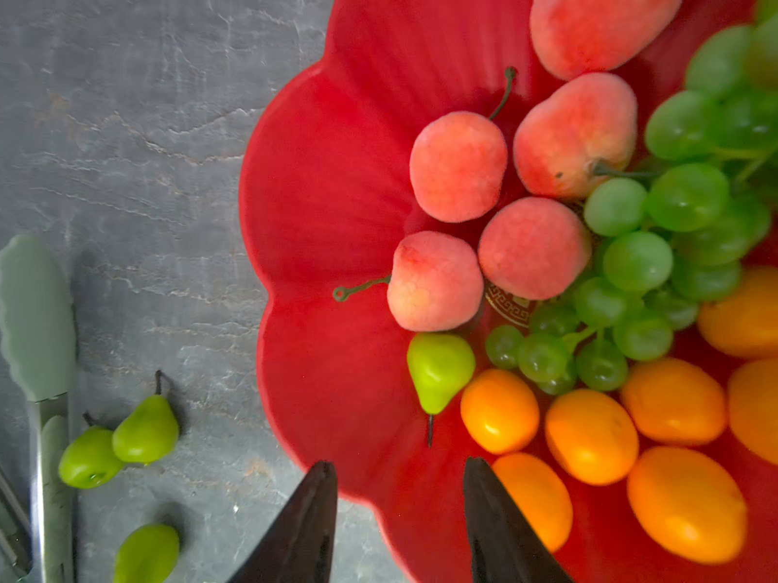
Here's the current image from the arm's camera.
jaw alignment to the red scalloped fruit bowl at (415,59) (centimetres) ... 0.6 to the right, then 10.8 up
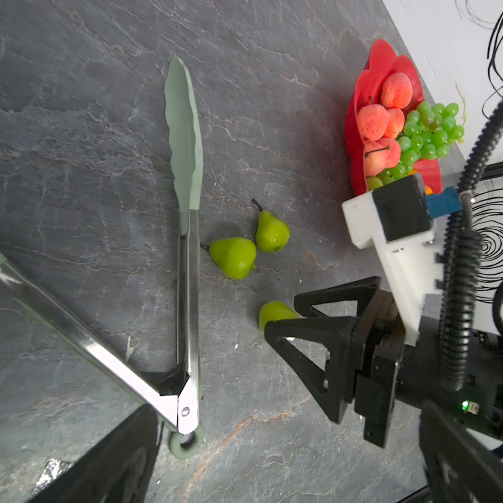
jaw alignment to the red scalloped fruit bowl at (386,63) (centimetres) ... 12.6 to the right, then 12.9 up
